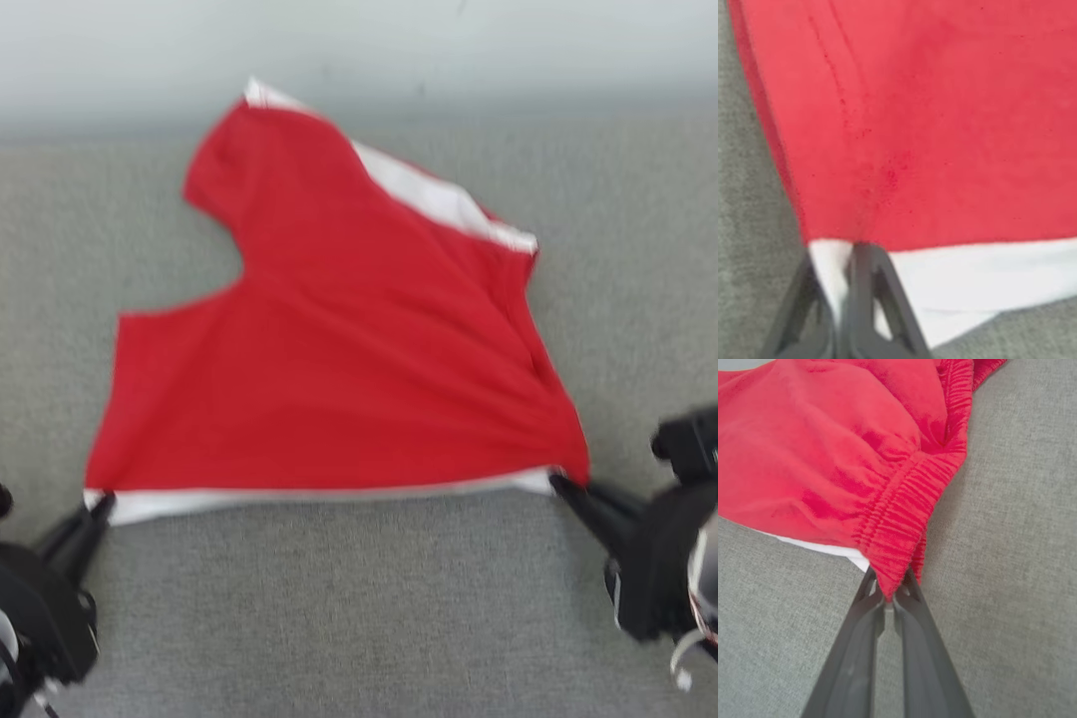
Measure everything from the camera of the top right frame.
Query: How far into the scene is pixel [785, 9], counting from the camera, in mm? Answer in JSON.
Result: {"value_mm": 138}
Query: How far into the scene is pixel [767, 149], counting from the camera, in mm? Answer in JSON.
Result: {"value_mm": 122}
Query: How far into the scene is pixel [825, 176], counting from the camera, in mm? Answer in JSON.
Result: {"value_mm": 116}
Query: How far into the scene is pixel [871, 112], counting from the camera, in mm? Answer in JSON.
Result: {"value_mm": 130}
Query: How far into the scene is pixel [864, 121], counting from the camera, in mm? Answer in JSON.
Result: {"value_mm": 128}
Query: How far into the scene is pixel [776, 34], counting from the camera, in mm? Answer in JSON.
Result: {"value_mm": 133}
